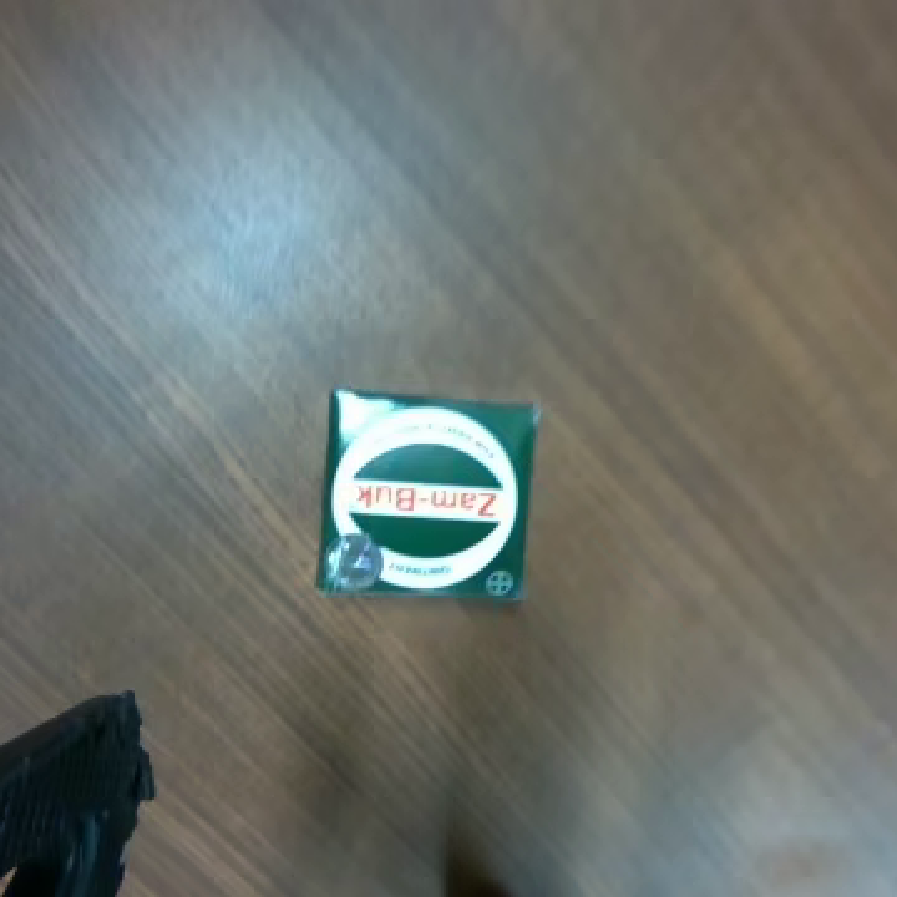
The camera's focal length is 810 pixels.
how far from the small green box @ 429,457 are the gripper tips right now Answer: 16.2 centimetres
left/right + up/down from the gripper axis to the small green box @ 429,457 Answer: 3.2 centimetres to the left, then 4.0 centimetres down
